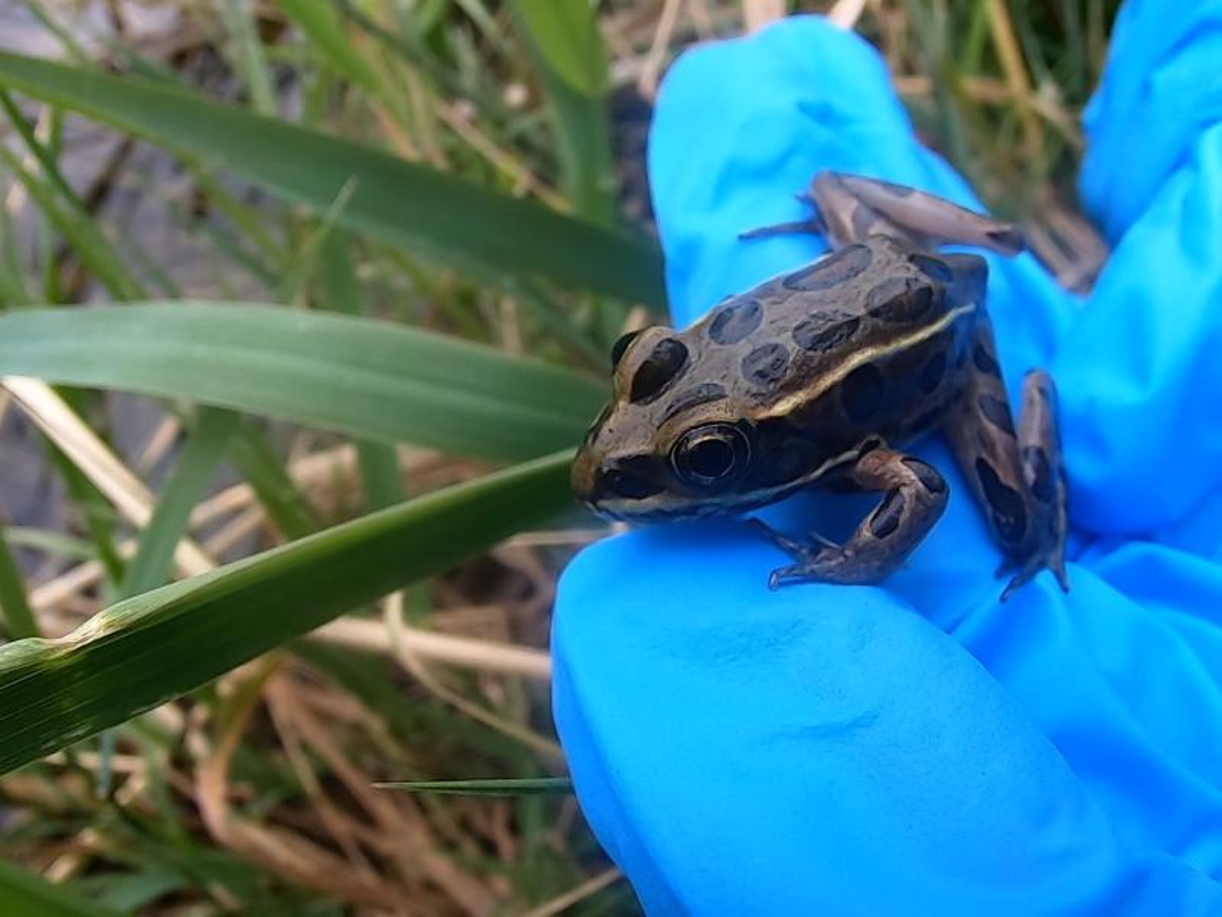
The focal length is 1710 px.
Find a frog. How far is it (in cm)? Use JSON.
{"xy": [842, 396], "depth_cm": 13.7}
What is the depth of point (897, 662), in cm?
12.3
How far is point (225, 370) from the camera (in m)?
0.139
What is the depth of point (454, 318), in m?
0.200
